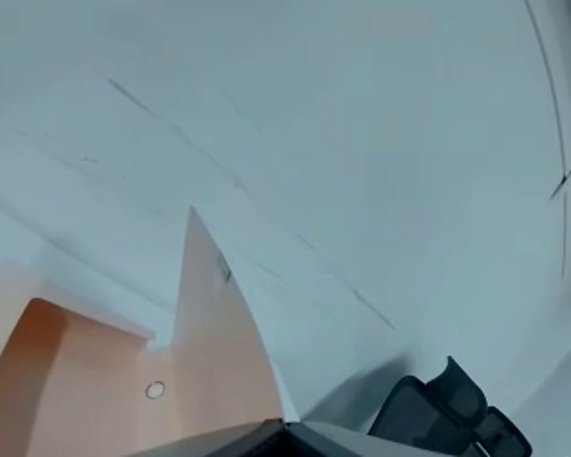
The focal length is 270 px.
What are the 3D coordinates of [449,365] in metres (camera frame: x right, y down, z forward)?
(0.618, 0.485, 0.833)

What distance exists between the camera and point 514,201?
888 millimetres

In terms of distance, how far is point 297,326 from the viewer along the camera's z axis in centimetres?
72.1

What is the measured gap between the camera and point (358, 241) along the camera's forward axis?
69.6cm

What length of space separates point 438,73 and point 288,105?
41.0 centimetres

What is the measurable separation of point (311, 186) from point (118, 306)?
47.6 cm

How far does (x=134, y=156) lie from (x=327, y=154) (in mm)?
384

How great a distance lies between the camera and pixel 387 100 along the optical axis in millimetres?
599

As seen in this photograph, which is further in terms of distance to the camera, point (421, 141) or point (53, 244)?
point (421, 141)

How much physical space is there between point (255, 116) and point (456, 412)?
3.978ft

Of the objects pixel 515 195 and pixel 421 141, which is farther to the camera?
pixel 515 195

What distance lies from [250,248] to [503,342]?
1744 millimetres

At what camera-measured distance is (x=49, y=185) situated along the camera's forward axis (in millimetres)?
425

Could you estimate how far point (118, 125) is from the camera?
44.6 cm

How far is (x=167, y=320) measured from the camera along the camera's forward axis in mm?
550

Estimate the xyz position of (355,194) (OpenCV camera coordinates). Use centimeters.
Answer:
(16.4, -8.4, 64.8)

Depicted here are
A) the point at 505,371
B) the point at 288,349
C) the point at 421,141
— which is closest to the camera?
the point at 421,141

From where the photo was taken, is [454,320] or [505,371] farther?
[505,371]

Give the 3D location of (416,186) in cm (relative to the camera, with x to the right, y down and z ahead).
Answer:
(34.8, -12.1, 70.4)

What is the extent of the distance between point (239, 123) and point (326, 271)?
0.405m

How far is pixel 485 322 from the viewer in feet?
3.704

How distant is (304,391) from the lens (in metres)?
0.833

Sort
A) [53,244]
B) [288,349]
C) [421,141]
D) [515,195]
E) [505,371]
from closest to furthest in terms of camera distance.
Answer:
[53,244]
[421,141]
[288,349]
[515,195]
[505,371]
